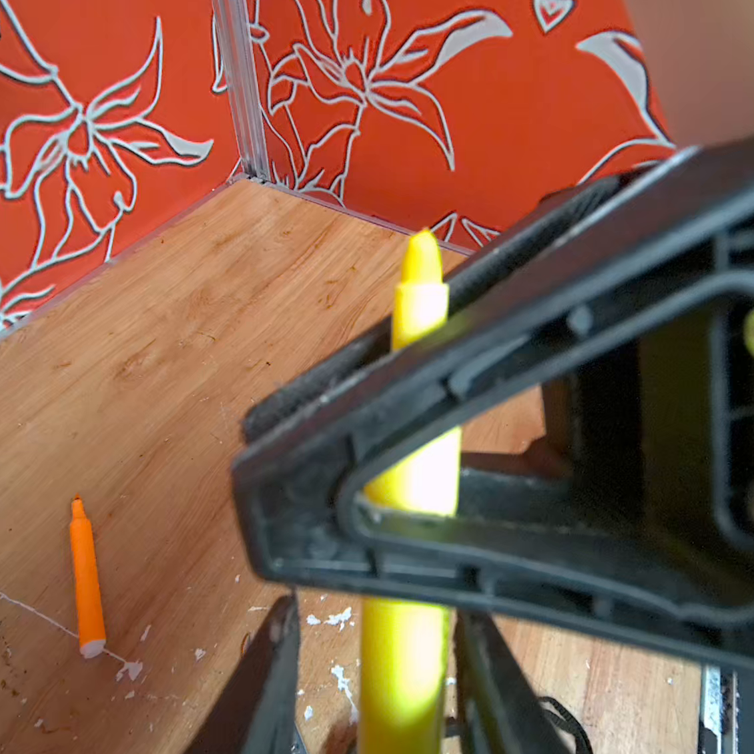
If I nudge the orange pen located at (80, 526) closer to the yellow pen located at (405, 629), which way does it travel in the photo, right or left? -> Right.
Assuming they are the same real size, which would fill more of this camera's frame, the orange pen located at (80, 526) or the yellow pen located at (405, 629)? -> The yellow pen.
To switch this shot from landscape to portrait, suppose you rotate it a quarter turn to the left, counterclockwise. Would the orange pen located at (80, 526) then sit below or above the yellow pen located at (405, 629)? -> Below.
